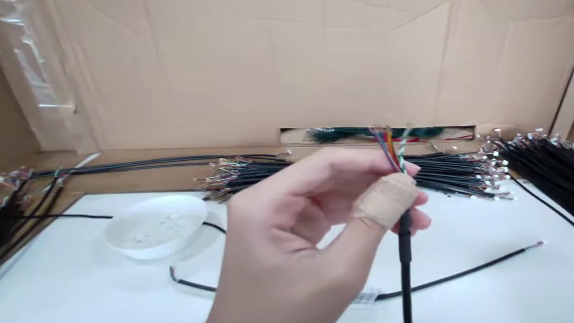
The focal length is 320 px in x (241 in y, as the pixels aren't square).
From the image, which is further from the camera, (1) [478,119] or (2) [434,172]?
(1) [478,119]

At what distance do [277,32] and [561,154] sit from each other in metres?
0.650

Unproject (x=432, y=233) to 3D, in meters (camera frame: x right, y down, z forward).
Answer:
(0.215, 0.139, 0.481)

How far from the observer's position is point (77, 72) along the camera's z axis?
2.166ft

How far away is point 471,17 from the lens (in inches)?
20.39

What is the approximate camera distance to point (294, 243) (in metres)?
0.137

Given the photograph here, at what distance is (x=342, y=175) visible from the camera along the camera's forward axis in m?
0.153

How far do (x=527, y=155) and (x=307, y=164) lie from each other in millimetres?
672

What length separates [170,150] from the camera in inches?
31.00

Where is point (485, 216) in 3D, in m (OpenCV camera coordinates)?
(0.316, 0.118, 0.499)

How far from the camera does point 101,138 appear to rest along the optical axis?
2.540 ft

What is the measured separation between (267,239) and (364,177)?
0.052 meters

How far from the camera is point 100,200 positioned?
2.041ft

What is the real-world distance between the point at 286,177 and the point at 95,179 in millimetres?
658

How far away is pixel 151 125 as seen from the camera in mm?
736

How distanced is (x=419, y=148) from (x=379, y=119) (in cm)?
13.6

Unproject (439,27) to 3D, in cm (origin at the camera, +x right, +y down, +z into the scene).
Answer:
(29.4, -34.3, 53.0)

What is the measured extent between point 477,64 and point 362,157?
2.117 ft

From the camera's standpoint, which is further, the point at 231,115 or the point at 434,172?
the point at 231,115

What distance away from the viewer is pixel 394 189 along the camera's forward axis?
0.436 feet
